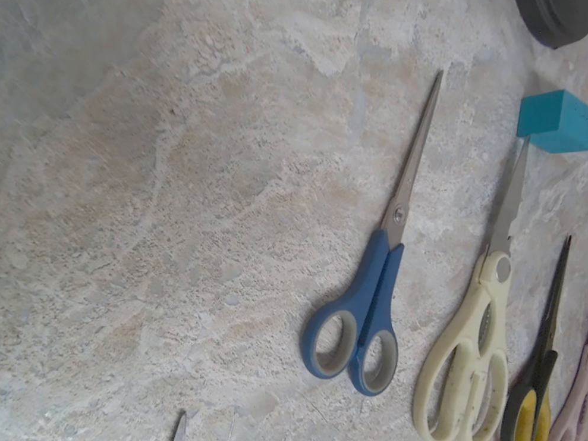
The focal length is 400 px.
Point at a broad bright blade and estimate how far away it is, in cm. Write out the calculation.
Position in the image: (511, 200)
Edge pixels: (498, 250), (519, 151)
Apparent span = sqrt((519 - 498)^2 + (250 - 151)^2) = 101 px
Real span: about 6.3 cm
Distance = focal length * real span / apparent span = 400 * 6.3 / 101 = 25.0 cm
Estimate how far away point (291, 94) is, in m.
0.181
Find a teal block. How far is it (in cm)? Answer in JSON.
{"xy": [555, 121], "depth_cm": 24.9}
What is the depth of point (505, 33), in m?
0.252
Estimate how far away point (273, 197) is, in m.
0.181
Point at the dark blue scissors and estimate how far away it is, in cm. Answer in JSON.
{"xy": [360, 307], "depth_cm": 20.1}
